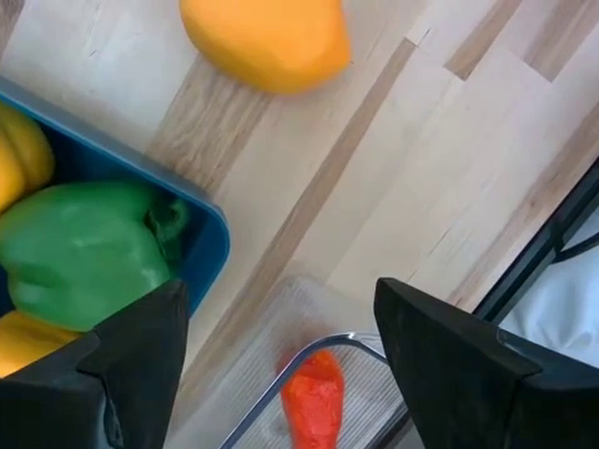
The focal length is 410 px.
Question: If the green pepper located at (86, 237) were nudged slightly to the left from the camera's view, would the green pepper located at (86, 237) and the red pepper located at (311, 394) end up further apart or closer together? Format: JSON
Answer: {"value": "further apart"}

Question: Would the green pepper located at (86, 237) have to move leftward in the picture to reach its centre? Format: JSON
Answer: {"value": "no"}

